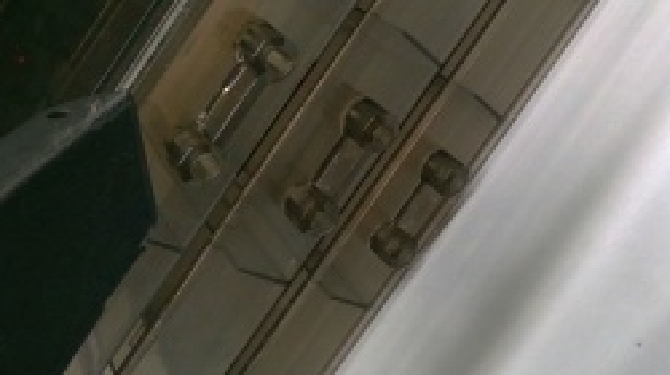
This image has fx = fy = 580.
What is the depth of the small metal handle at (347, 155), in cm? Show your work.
Real size ≈ 3.5 cm
Edges: (299, 229), (379, 108)
Size in the image = sqrt((379 - 299)^2 + (229 - 108)^2) = 145 px
Distance = focal length * real size / size in the image = 580 * 3.5 / 145 = 14.0 cm
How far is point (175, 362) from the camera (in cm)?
14.4
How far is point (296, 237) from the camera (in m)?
0.15
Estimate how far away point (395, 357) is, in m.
0.17
